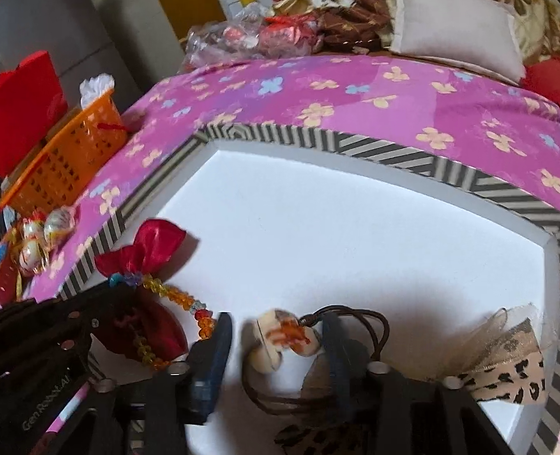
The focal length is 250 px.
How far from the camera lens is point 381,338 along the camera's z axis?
0.114 metres

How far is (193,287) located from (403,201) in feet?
0.516

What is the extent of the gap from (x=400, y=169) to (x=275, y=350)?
0.141 meters

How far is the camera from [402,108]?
0.232 m

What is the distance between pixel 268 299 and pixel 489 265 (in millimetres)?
142

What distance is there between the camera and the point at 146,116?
469 millimetres

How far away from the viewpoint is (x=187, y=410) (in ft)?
0.183

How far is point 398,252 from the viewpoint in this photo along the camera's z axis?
141 mm

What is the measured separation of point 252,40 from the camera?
2.075 feet

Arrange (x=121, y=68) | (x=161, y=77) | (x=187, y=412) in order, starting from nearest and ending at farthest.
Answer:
(x=187, y=412) → (x=121, y=68) → (x=161, y=77)

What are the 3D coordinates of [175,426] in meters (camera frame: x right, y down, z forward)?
(-0.026, 0.048, 0.044)

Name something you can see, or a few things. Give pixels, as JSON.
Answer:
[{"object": "cream bead necklace", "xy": [283, 340]}]

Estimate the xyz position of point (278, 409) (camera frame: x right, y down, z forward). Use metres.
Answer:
(0.000, 0.090, 0.103)

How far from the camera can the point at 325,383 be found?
98 millimetres

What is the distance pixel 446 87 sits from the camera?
0.265 meters

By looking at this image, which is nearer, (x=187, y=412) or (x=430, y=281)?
(x=187, y=412)

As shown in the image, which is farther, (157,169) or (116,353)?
(157,169)

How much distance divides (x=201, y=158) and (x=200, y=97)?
28.7cm
